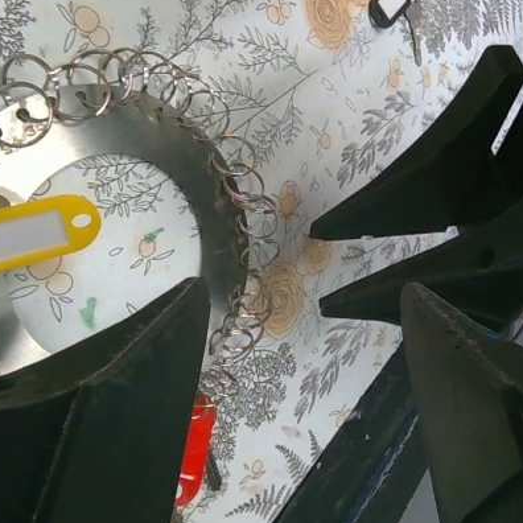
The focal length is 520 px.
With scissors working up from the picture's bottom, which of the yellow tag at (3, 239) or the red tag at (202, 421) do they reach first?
The red tag.
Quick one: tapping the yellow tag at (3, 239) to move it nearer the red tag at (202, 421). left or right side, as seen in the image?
Left.
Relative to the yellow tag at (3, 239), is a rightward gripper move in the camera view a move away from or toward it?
Away from.
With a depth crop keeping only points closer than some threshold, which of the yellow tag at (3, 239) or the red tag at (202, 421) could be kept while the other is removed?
The yellow tag.
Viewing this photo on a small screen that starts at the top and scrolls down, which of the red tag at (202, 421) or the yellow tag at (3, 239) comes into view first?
The yellow tag.
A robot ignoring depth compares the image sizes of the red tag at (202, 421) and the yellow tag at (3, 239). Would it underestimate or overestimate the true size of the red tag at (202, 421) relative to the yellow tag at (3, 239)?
Underestimate.
